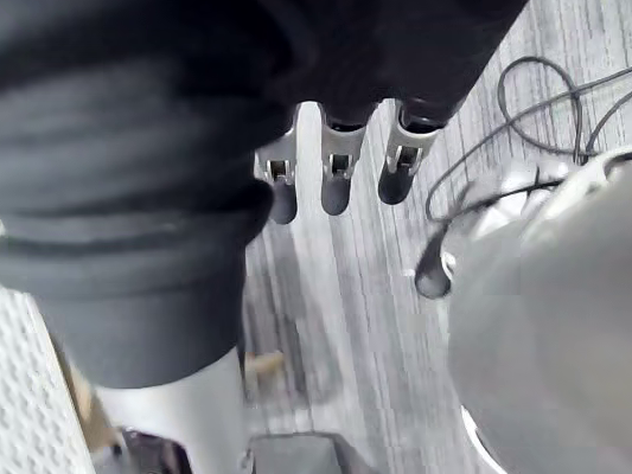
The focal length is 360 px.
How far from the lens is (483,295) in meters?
0.16

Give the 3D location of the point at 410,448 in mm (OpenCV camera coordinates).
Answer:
(155, 347, 569)

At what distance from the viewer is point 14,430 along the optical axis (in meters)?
0.24

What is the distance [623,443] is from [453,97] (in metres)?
0.09

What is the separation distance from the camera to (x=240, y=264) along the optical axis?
63 millimetres

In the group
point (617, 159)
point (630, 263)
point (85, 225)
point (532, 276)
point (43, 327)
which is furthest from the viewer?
point (43, 327)

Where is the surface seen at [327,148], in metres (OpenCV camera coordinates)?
(0.005, -0.039, 0.159)

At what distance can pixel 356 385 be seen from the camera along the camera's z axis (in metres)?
0.61

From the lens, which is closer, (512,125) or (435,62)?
(435,62)

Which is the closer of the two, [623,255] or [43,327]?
[623,255]

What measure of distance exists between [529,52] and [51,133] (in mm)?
639

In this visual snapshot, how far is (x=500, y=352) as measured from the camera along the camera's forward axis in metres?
0.12

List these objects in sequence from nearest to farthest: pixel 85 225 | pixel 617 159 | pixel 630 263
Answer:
pixel 85 225 < pixel 630 263 < pixel 617 159

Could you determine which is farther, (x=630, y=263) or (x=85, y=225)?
(x=630, y=263)

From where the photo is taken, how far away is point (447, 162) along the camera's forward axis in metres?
0.56

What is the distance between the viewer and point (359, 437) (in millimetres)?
601

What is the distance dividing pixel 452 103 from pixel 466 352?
4.00 inches

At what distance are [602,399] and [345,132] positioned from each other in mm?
118

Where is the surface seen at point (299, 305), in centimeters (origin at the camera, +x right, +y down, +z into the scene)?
(-3.1, 12.6, 65.2)

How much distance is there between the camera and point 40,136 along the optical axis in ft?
0.13

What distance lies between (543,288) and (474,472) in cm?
58.4

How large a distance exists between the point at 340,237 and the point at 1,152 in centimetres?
59.3

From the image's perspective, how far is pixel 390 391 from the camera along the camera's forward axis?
58.5 cm
